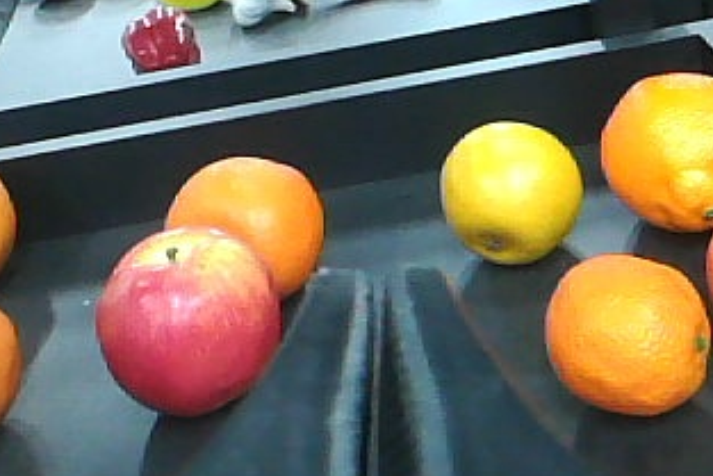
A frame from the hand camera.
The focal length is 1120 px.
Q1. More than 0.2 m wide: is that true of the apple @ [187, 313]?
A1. No.

